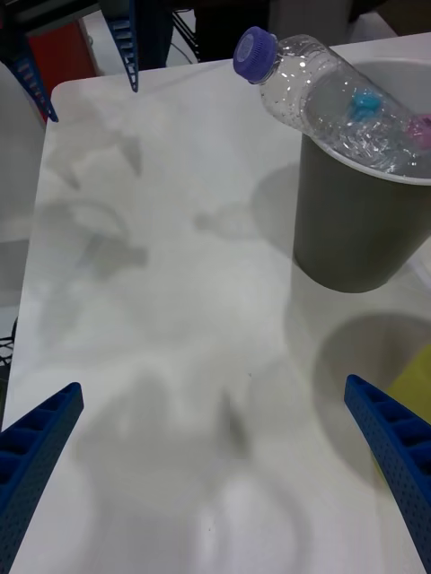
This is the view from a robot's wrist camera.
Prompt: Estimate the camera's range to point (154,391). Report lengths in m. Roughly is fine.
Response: Roughly 0.44 m

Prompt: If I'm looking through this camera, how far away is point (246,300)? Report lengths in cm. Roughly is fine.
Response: Roughly 50 cm

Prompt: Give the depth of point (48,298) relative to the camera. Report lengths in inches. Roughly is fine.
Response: Roughly 20 in

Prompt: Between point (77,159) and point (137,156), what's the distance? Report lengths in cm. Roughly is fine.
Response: Roughly 12 cm

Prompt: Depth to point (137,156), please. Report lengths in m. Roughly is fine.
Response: Roughly 0.67 m

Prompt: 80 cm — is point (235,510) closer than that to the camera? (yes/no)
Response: Yes

